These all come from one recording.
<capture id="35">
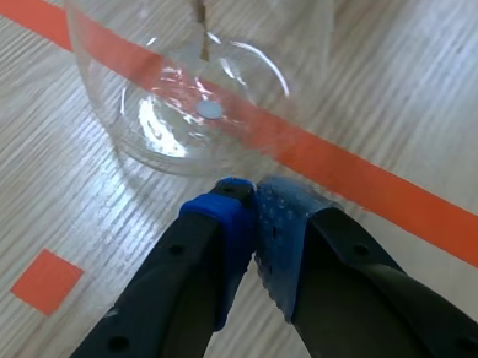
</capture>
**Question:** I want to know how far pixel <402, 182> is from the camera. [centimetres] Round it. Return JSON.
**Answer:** {"value_cm": 20}

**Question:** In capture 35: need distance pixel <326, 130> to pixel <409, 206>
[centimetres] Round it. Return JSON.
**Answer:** {"value_cm": 5}

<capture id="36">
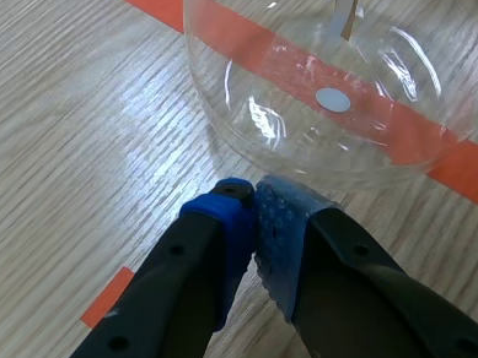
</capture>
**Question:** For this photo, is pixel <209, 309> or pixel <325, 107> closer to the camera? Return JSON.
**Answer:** {"value": "pixel <209, 309>"}

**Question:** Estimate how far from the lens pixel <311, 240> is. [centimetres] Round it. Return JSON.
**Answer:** {"value_cm": 10}

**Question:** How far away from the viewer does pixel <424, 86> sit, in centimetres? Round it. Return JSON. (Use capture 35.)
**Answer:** {"value_cm": 22}

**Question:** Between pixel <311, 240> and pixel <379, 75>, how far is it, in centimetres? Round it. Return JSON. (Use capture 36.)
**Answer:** {"value_cm": 10}

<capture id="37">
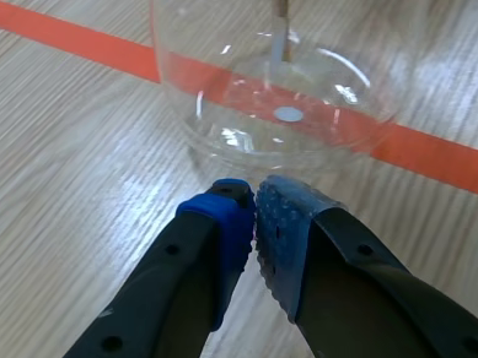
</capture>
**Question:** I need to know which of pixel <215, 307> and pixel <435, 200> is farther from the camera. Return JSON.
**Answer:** {"value": "pixel <435, 200>"}

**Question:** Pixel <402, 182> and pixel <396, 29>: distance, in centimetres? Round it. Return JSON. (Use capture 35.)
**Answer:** {"value_cm": 9}

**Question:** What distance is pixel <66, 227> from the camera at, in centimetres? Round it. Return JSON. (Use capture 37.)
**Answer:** {"value_cm": 19}

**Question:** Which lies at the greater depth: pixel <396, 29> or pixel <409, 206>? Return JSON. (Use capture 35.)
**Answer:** {"value": "pixel <396, 29>"}

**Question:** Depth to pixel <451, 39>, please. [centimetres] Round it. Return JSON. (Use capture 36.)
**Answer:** {"value_cm": 18}

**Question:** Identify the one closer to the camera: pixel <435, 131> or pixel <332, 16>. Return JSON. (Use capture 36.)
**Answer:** {"value": "pixel <435, 131>"}

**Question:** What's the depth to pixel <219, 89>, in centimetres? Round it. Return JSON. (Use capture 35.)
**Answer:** {"value_cm": 22}

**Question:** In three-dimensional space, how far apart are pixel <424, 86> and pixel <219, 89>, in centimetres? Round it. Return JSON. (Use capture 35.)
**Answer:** {"value_cm": 9}

